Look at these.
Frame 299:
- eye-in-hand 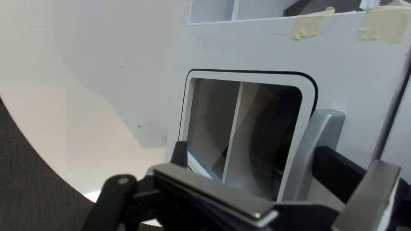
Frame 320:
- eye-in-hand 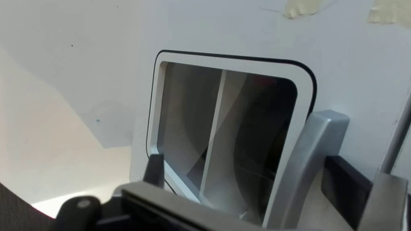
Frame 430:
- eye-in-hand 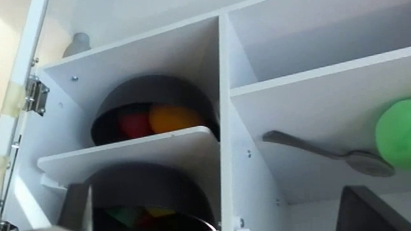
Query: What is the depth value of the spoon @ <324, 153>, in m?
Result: 0.464 m from the camera.
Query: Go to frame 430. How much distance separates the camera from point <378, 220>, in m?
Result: Around 0.140 m.
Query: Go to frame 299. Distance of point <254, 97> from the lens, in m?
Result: Estimated at 0.264 m.
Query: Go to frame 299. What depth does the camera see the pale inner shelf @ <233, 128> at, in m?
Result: Estimated at 0.276 m.
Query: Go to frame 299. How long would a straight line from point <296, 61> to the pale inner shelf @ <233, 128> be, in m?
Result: Just about 0.113 m.
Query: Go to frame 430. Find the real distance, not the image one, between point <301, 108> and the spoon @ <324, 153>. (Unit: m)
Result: Somewhere around 0.062 m.
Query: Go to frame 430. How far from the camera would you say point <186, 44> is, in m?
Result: About 0.504 m from the camera.
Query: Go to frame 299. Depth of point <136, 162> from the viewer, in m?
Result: Roughly 0.457 m from the viewpoint.
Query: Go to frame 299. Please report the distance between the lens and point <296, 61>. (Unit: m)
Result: I'd say 0.186 m.
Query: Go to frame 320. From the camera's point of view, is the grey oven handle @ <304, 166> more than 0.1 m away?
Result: Yes.
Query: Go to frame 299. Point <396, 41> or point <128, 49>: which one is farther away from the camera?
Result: Farther: point <128, 49>
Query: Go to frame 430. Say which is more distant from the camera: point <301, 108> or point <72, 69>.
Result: Point <72, 69> is the farther one.
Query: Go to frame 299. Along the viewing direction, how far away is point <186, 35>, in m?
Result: The camera is 0.343 m from point <186, 35>.
